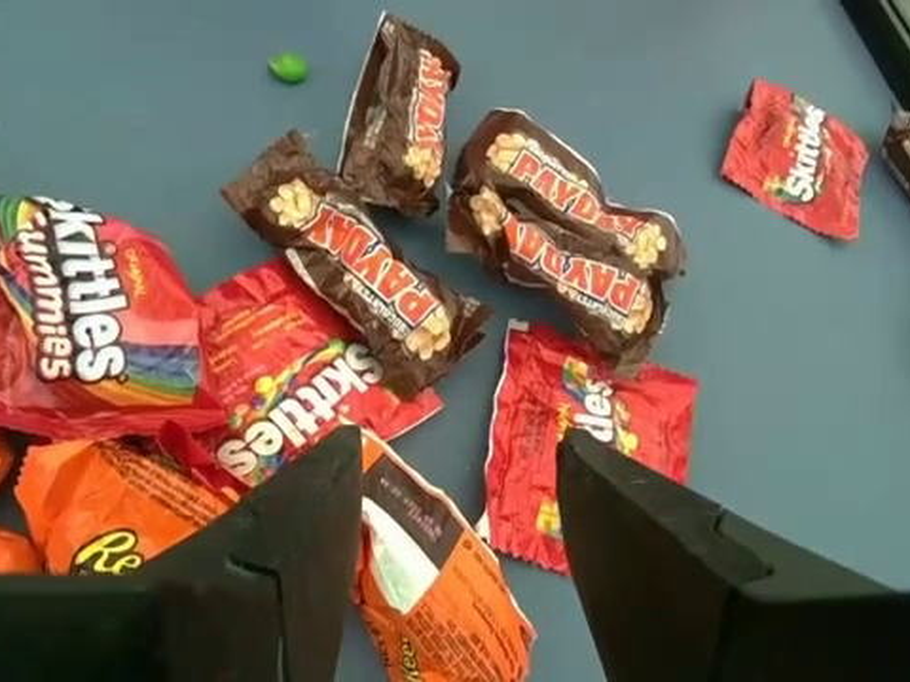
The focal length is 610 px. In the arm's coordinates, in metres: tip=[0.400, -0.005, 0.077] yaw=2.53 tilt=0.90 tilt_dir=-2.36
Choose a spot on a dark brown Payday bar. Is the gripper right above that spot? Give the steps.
Dark brown Payday bar: pixel (418, 321)
Spot straight below the gripper: (411, 515)
Offset right in the picture: about 0.004 m
Offset up in the picture: about 0.061 m
Picture right, in the arm's axes = (cos(yaw), sin(yaw)) = (cos(2.53), sin(2.53)) = (-0.819, 0.574)
Picture up, in the arm's axes = (-sin(yaw), cos(yaw)) = (-0.574, -0.819)
Move = offset right * picture right + offset up * picture up = 0.004 * (-0.819, 0.574) + 0.061 * (-0.574, -0.819) = (-0.038, -0.048) m
New position = tip + move = (0.400, -0.005) + (-0.038, -0.048) = (0.362, -0.053) m
Length of the move = sqrt((-0.038)^2 + (-0.048)^2) = 0.061 m
Lined up (within 0.02 m)? 0.061 >= 0.02, so no
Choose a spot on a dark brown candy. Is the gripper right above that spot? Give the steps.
Dark brown candy: pixel (393, 150)
Spot straight below the gripper: (411, 515)
Offset right in the picture: about -0.005 m
Offset up in the picture: about 0.129 m
Picture right, in the arm's axes = (cos(yaw), sin(yaw)) = (cos(2.53), sin(2.53)) = (-0.819, 0.574)
Picture up, in the arm's axes = (-sin(yaw), cos(yaw)) = (-0.574, -0.819)
Move = offset right * picture right + offset up * picture up = -0.005 * (-0.819, 0.574) + 0.129 * (-0.574, -0.819) = (-0.070, -0.109) m
New position = tip + move = (0.400, -0.005) + (-0.070, -0.109) = (0.330, -0.114) m
Length of the move = sqrt((-0.070)^2 + (-0.109)^2) = 0.130 m
Lined up (within 0.02 m)? 0.130 >= 0.02, so no
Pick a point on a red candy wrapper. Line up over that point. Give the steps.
Red candy wrapper: pixel (797, 154)
Spot straight below the gripper: (411, 515)
Offset right in the picture: about 0.202 m
Offset up in the picture: about 0.194 m
Picture right, in the arm's axes = (cos(yaw), sin(yaw)) = (cos(2.53), sin(2.53)) = (-0.819, 0.574)
Picture up, in the arm's axes = (-sin(yaw), cos(yaw)) = (-0.574, -0.819)
Move = offset right * picture right + offset up * picture up = 0.202 * (-0.819, 0.574) + 0.194 * (-0.574, -0.819) = (-0.277, -0.043) m
New position = tip + move = (0.400, -0.005) + (-0.277, -0.043) = (0.123, -0.048) m
Length of the move = sqrt((-0.277)^2 + (-0.043)^2) = 0.280 m
Lined up before the move (within 0.02 m)? 0.280 >= 0.02, so no
